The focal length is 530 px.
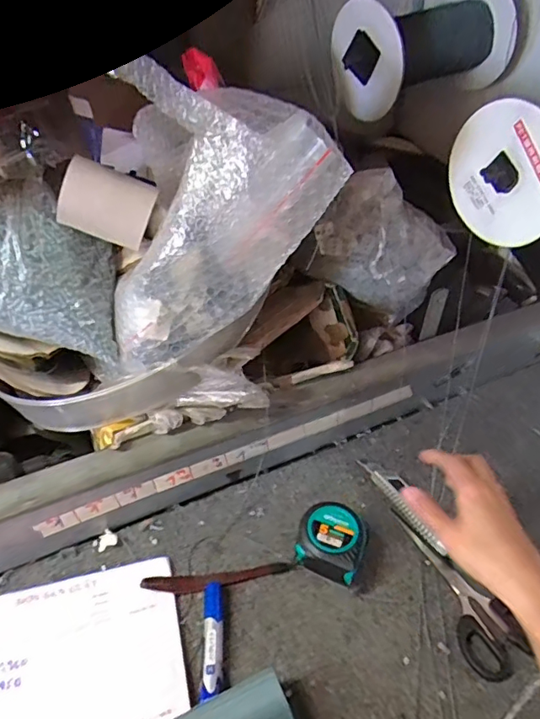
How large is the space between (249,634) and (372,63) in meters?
0.653

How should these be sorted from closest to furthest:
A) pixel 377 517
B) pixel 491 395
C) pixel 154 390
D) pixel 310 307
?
pixel 154 390 → pixel 377 517 → pixel 310 307 → pixel 491 395

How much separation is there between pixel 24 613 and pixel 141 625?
0.347ft

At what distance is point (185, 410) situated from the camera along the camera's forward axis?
0.526 metres

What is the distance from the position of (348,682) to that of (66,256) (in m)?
0.430

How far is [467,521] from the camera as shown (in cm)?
40.3

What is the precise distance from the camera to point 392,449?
636 millimetres

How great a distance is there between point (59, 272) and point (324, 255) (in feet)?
0.906

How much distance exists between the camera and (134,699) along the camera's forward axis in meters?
0.427

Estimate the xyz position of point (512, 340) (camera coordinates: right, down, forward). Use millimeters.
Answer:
(347, -27, 767)

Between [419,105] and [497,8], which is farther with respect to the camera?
[419,105]

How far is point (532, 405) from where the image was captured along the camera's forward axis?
70.5 cm

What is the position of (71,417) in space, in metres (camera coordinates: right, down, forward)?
(-0.203, 0.059, 0.545)

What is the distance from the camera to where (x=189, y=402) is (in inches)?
20.34

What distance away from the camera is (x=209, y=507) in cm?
57.0

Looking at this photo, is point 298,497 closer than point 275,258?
No

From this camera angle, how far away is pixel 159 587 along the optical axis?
488 mm

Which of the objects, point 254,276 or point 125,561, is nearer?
point 254,276

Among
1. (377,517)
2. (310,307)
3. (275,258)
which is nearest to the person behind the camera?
(275,258)

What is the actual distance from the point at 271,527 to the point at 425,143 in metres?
0.717

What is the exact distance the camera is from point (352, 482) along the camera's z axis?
1.952ft

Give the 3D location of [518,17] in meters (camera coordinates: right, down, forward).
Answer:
(0.345, -0.475, 0.742)

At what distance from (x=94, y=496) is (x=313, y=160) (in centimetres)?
34.2
